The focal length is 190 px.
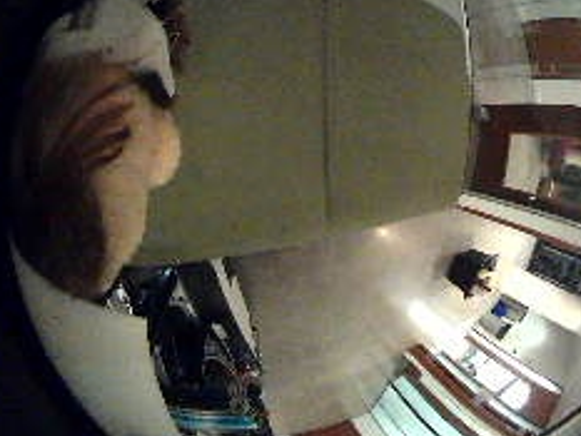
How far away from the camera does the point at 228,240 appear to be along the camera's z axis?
1.334 feet

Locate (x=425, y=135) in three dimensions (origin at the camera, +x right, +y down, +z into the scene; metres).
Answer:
(0.362, -0.224, 0.389)

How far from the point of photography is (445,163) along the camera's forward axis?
1.420 feet

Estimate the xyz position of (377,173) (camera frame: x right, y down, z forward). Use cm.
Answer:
(20.8, -10.7, 40.6)

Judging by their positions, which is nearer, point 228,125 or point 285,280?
point 228,125

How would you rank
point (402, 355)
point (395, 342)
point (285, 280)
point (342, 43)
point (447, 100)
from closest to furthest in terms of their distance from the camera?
point (342, 43), point (447, 100), point (285, 280), point (395, 342), point (402, 355)

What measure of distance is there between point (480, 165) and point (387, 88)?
142.6 cm

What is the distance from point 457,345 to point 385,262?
3.654 meters

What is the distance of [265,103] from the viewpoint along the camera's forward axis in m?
0.318

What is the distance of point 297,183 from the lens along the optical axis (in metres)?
0.385

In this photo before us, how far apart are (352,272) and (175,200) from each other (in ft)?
3.340

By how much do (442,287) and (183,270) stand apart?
2.058 metres

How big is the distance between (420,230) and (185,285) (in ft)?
4.412

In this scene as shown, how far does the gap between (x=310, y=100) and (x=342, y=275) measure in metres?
0.992

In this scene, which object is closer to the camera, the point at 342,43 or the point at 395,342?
the point at 342,43

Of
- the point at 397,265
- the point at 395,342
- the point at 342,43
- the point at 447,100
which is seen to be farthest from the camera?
the point at 395,342

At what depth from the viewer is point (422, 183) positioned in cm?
44.3

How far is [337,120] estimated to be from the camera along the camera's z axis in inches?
13.70

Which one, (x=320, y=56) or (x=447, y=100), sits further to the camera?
(x=447, y=100)

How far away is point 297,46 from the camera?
0.280 metres

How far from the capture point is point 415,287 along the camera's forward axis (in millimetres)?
1288

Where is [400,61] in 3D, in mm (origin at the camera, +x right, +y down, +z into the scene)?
(249, -391, 304)

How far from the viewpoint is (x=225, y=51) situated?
0.268 m
